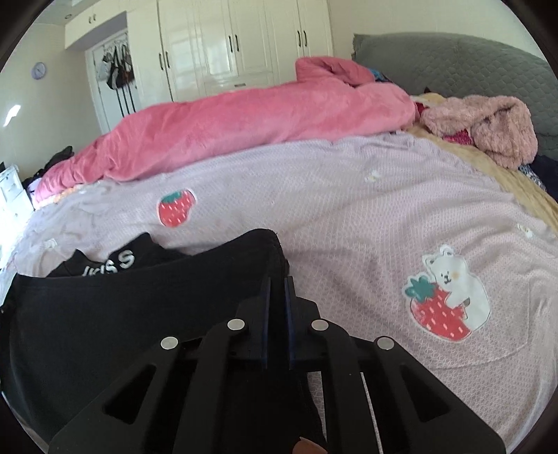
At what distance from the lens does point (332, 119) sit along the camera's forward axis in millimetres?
369

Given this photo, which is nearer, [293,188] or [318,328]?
[318,328]

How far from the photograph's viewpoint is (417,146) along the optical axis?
1.169 ft

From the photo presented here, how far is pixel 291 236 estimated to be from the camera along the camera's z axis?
19.9 cm

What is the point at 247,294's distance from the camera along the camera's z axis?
139 millimetres

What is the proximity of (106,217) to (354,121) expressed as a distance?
19.83 inches

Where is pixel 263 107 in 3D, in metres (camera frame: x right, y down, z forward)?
(-0.024, -0.217, 0.335)

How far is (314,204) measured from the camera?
0.238 meters

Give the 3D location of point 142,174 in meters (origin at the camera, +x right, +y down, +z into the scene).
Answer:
(-0.270, -0.110, 0.356)

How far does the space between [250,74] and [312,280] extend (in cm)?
261.6

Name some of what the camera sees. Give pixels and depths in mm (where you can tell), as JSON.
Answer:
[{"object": "lilac bedspread", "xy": [349, 210], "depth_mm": 218}, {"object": "fuzzy pink garment", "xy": [488, 126]}]

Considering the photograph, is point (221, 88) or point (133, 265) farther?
point (221, 88)

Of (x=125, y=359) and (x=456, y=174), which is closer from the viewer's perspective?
(x=125, y=359)

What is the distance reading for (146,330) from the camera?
0.124 metres

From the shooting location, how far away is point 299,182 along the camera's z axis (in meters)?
0.274

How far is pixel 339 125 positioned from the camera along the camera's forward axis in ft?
1.230

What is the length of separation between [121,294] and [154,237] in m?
0.093

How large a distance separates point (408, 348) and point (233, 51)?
8.949 feet
